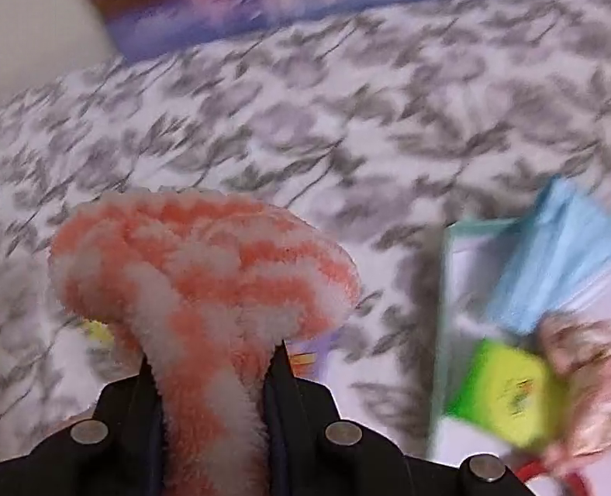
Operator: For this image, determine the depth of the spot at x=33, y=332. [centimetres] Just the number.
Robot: 36.5
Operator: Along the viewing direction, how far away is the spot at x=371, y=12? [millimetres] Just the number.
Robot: 453
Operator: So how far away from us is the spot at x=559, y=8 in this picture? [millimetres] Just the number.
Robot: 385
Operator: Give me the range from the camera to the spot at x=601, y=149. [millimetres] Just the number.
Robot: 307
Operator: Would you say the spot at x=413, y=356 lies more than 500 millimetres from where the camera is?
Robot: Nope
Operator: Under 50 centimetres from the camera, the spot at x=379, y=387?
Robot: Yep
